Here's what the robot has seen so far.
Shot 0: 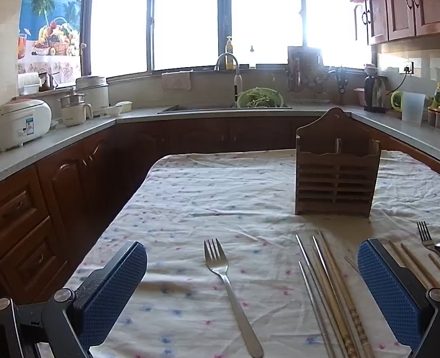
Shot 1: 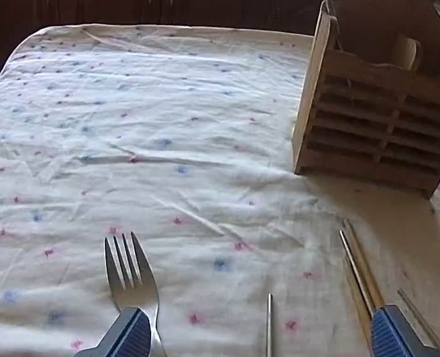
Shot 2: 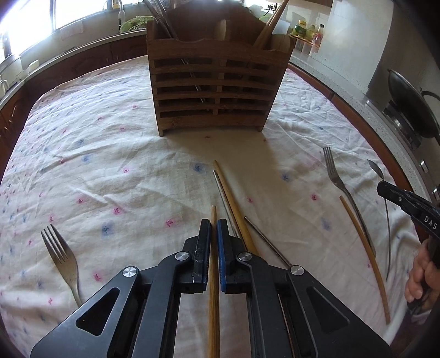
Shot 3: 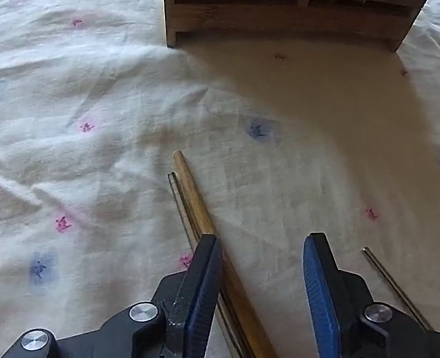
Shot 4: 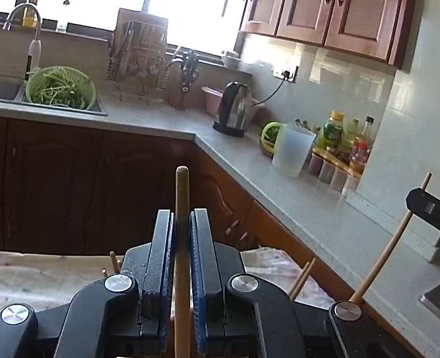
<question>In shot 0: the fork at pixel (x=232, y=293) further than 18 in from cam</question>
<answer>Nope</answer>
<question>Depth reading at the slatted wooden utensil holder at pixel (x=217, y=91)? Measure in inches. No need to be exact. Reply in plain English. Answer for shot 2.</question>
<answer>About 6 in from the camera.</answer>
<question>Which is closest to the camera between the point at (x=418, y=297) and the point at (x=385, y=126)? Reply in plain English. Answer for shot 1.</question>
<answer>The point at (x=418, y=297) is closer.</answer>
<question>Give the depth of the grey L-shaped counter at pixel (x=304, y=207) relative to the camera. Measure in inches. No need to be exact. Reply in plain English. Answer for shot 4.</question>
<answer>37 in, roughly.</answer>
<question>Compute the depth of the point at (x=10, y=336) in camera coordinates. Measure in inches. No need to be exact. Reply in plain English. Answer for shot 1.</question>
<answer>It's 7 in away.</answer>
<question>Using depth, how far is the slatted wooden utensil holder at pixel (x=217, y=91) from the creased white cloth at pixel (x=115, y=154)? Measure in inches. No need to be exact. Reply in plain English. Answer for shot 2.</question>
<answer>5 in</answer>
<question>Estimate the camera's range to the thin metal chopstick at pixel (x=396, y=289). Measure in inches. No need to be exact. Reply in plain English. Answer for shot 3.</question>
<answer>I'd estimate 5 in.</answer>
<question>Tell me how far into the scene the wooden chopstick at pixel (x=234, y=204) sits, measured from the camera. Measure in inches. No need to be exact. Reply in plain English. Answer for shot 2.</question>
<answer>It's roughly 6 in from the lens.</answer>
